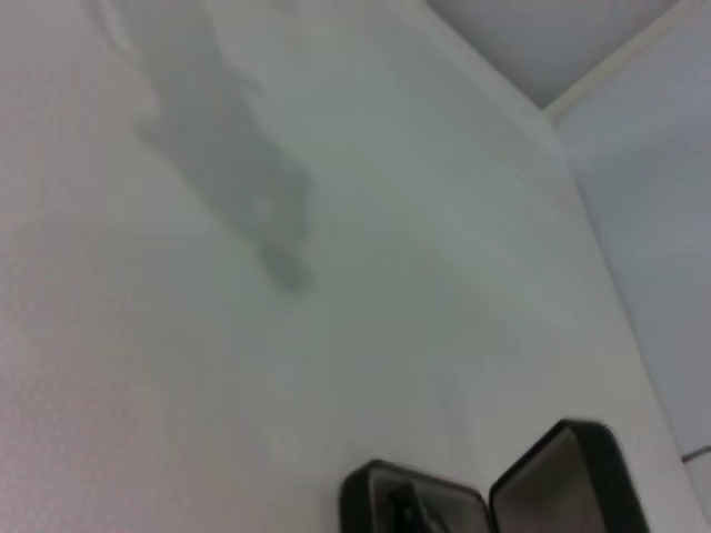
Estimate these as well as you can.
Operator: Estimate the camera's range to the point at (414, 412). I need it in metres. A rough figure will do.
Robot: 0.28
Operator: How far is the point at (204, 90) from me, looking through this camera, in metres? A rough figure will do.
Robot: 0.29
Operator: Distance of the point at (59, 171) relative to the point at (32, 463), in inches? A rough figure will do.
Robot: 4
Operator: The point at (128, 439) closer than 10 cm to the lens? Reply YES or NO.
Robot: NO
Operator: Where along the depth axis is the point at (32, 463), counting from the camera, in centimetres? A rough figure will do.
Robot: 16
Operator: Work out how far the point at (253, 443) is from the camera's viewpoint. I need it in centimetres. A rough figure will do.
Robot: 21
